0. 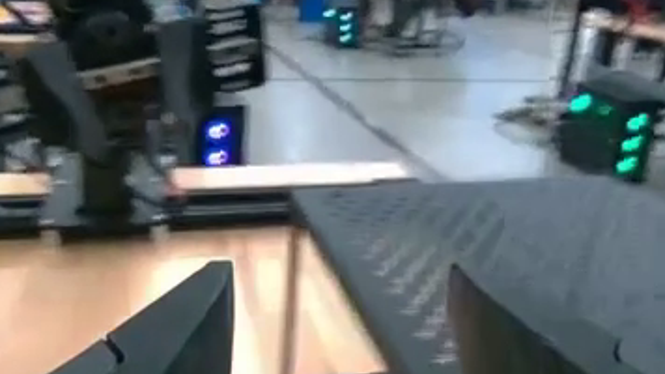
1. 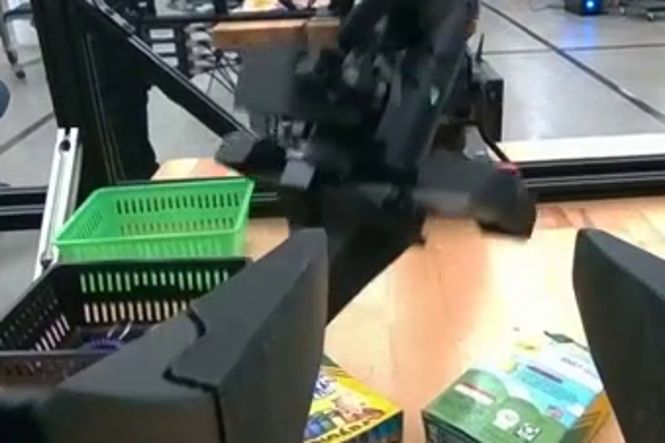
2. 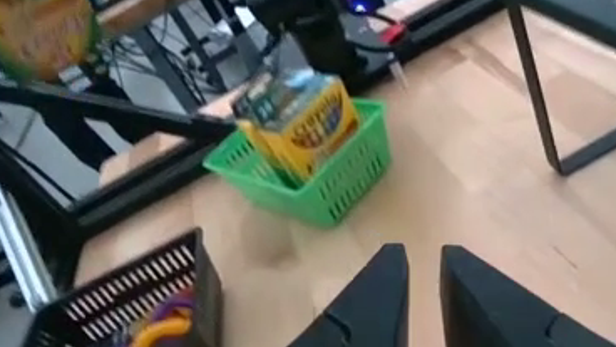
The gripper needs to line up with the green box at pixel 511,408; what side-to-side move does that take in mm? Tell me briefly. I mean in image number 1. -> Roughly 52 mm right.
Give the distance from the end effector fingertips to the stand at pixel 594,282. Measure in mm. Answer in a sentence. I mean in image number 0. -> The stand at pixel 594,282 is 215 mm away.
